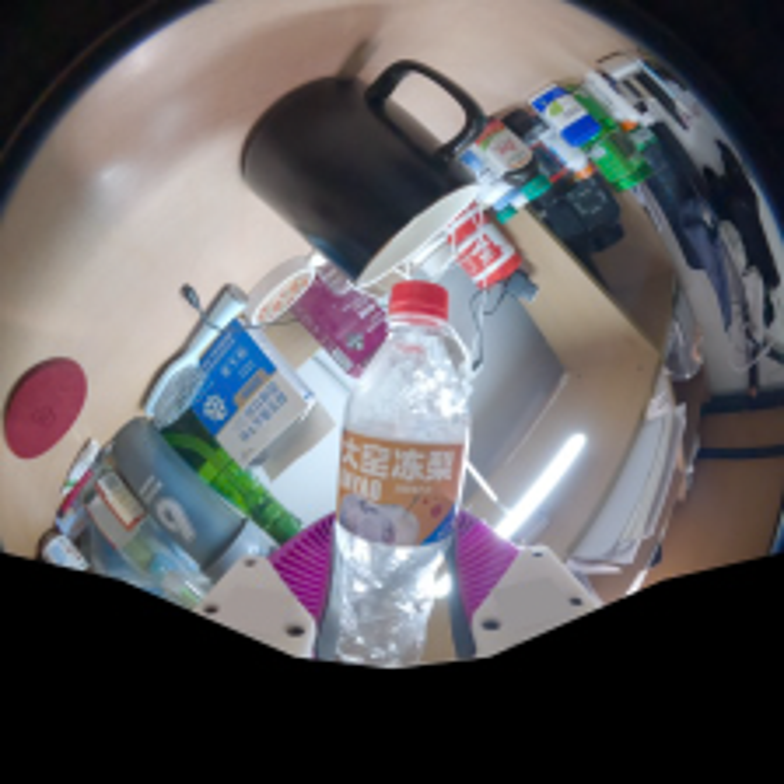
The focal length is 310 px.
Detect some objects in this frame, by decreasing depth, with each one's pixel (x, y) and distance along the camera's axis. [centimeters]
red package: [488, 257], 46.3 cm
green bottle: [187, 435], 32.3 cm
blue and white box: [250, 397], 31.7 cm
round tape roll: [292, 274], 28.8 cm

